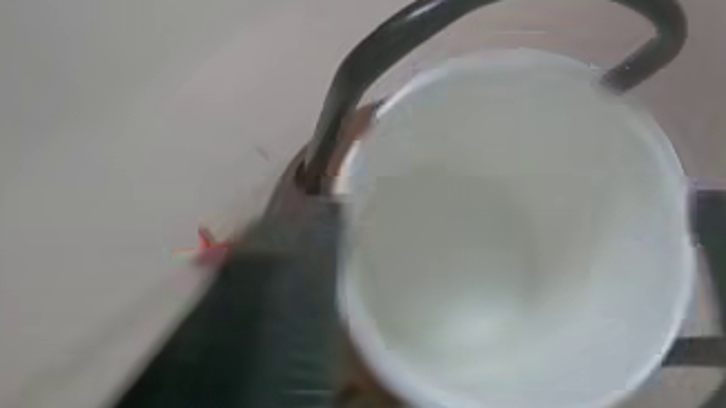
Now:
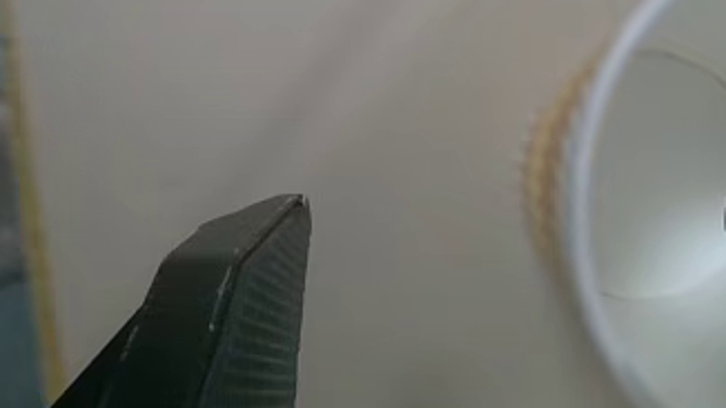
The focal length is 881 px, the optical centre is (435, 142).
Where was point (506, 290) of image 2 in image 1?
out of view
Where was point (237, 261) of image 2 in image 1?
on the gripper
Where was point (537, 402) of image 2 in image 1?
out of view
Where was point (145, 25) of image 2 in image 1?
out of view
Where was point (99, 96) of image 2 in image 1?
out of view
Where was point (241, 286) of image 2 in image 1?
on the gripper
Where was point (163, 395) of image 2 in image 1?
on the gripper
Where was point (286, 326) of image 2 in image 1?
on the gripper
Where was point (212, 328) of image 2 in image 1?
on the gripper
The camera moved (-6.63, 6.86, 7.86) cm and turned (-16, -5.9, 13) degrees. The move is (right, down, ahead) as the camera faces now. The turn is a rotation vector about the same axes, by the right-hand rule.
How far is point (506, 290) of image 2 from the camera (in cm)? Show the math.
Match in image 1: out of view, so can't triangulate
Depth by eye ≈ 18.0 cm
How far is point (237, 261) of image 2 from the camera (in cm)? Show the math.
Match in image 1: it moves with the camera, so can't triangulate
Depth by eye ≈ 7.8 cm
